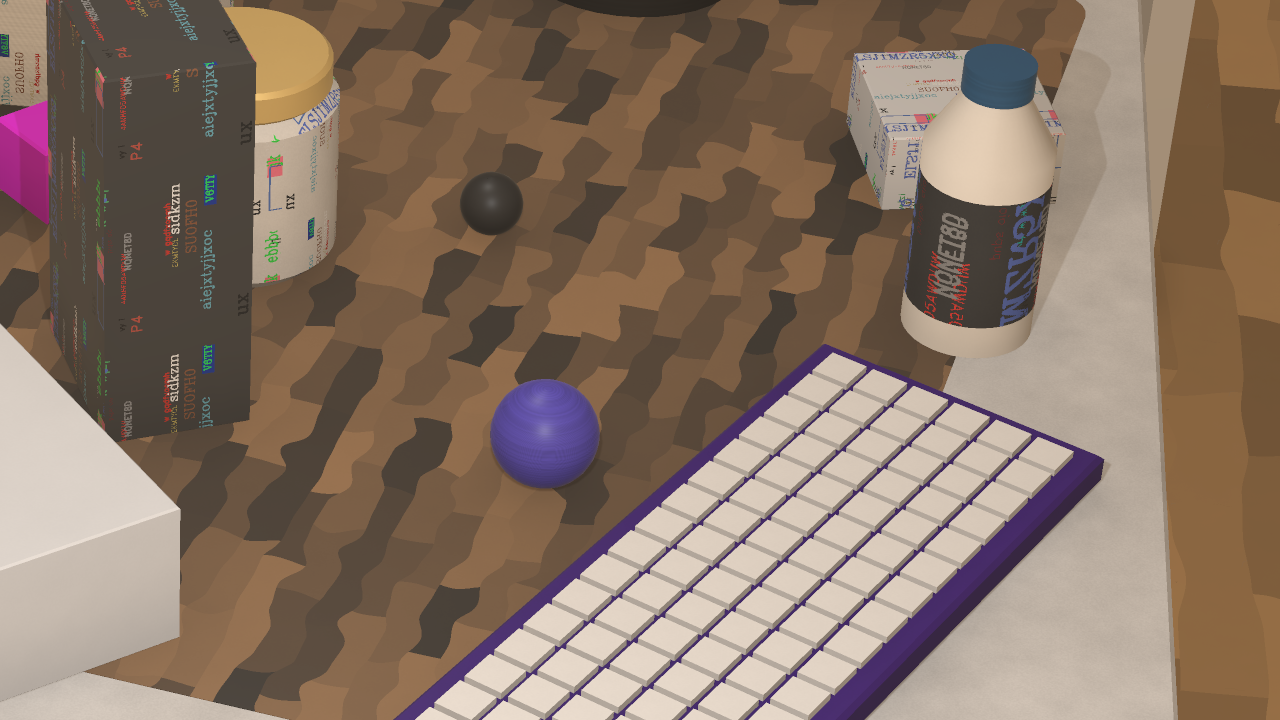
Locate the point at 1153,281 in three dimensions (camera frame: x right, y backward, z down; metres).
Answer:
(0.221, -1.769, -0.034)

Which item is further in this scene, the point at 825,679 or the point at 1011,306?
the point at 1011,306

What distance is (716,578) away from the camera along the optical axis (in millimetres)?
1544

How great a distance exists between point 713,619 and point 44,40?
46.3 cm

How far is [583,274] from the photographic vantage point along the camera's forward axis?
1740 mm

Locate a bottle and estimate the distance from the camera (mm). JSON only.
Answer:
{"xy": [980, 211], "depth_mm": 1668}

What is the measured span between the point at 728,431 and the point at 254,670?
0.23m

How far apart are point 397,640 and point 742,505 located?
15.0 cm

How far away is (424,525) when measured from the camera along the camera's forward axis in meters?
1.59

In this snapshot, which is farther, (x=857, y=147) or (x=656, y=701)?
(x=857, y=147)

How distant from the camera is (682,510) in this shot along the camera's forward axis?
1.58 meters

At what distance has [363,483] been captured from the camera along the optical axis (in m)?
1.61

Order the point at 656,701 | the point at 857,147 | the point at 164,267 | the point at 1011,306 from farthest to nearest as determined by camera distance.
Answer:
1. the point at 857,147
2. the point at 1011,306
3. the point at 164,267
4. the point at 656,701

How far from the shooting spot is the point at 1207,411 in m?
3.28

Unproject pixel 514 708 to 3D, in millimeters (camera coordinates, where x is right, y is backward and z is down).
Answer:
(-45, -1473, 125)

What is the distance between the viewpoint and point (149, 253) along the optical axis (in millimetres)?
1573

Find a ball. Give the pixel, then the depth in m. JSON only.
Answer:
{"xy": [544, 433], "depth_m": 1.584}

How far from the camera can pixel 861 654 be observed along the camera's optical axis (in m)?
1.51

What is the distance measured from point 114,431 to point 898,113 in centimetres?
39.1
